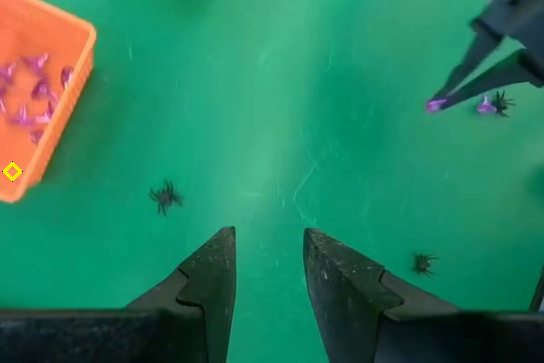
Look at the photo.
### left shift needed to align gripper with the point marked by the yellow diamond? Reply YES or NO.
YES

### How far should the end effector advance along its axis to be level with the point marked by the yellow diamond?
179 millimetres

